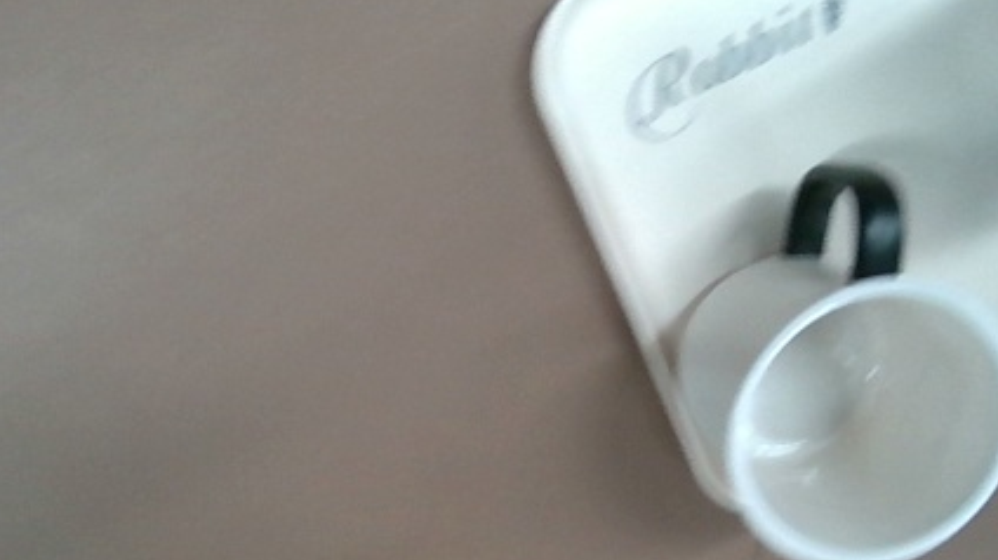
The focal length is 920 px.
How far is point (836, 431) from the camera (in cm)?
37.6
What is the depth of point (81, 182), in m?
0.326
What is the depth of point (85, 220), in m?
0.330
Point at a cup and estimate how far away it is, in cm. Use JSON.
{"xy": [862, 401], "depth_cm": 37.3}
